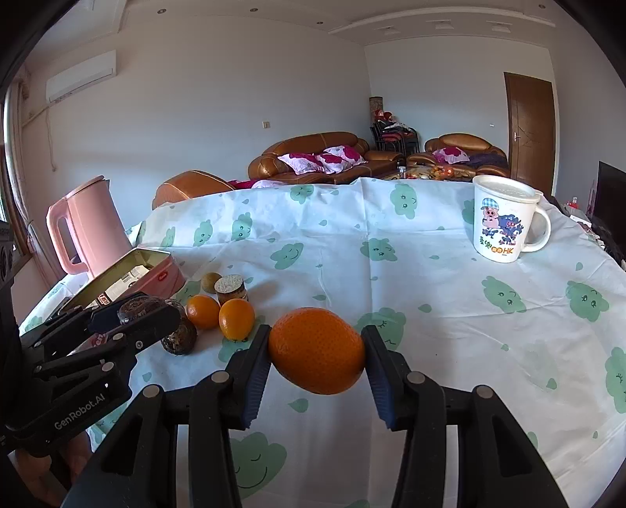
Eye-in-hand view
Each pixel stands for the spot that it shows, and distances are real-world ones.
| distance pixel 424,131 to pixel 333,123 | 1.67 metres. |
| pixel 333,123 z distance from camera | 3.30 metres. |
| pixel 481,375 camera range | 0.14 metres. |
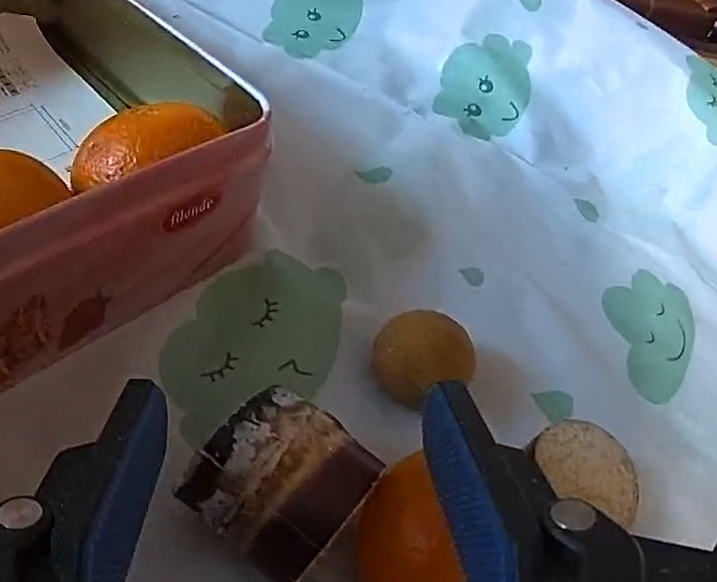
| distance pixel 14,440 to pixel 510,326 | 0.15 metres. |
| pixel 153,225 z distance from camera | 0.14 metres. |
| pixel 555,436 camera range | 0.14 metres. |
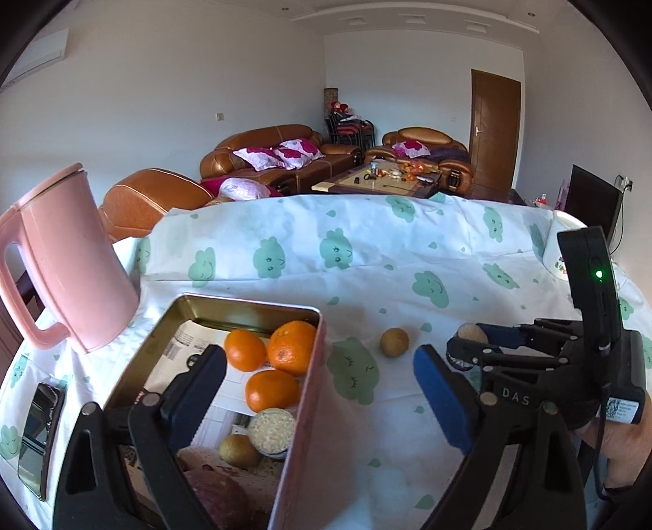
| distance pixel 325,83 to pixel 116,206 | 4.32 metres. |
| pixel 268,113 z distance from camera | 2.79 metres. |
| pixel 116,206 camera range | 1.04 metres. |
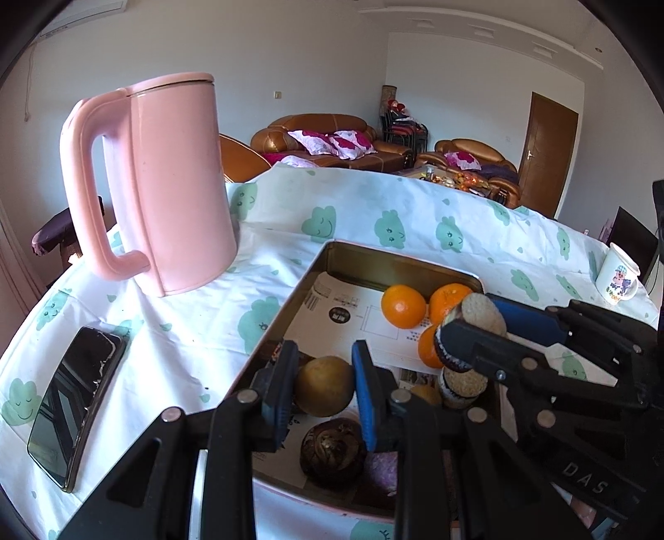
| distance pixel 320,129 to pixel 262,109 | 0.70 metres. |
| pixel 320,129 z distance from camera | 2.52 metres. |
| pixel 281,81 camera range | 2.12 metres. |
